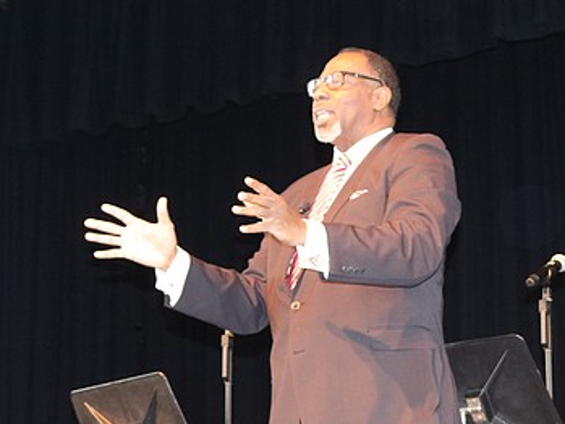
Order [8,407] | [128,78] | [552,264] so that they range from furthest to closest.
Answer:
1. [8,407]
2. [128,78]
3. [552,264]

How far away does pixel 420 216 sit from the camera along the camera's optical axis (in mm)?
3075

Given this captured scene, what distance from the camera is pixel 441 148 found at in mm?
3268

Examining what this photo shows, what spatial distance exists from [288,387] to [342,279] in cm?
38

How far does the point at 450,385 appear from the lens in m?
3.09

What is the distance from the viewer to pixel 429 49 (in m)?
6.33

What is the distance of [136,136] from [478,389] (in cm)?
527

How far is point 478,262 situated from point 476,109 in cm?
85

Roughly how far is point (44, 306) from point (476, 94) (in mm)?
2785

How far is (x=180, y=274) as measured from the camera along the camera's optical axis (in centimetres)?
322

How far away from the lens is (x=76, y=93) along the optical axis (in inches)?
284

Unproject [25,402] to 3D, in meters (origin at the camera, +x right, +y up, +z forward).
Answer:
(-1.45, -1.07, 8.43)

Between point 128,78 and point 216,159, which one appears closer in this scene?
point 128,78

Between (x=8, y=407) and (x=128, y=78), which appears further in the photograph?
(x=8, y=407)

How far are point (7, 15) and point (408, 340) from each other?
5375 millimetres

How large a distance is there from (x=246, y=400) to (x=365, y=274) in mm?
5717

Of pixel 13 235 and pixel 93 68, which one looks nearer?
pixel 93 68

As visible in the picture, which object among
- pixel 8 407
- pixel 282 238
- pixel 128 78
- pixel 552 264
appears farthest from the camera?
pixel 8 407

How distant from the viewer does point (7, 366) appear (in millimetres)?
8430

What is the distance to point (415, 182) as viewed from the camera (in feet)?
10.4

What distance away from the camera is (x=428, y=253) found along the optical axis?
9.88 feet

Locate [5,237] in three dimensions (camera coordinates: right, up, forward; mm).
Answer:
(-1567, -144, 8523)

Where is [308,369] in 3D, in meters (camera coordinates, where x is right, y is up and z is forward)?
(0.05, -0.33, 3.12)
